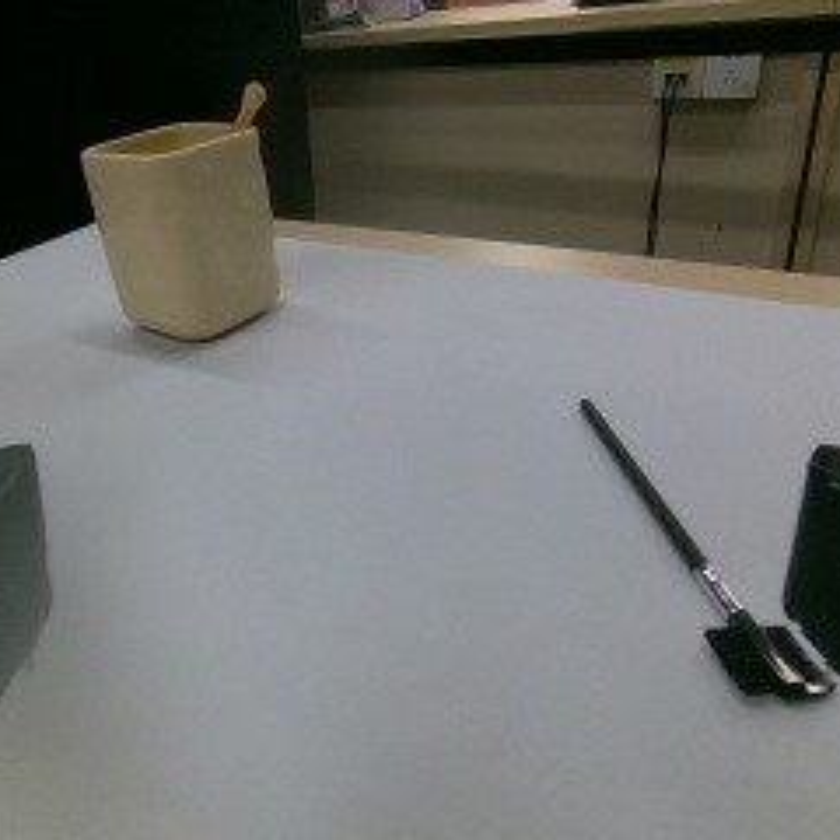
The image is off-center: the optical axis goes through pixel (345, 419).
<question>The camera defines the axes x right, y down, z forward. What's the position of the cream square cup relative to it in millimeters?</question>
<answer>(-87, -102, 412)</answer>
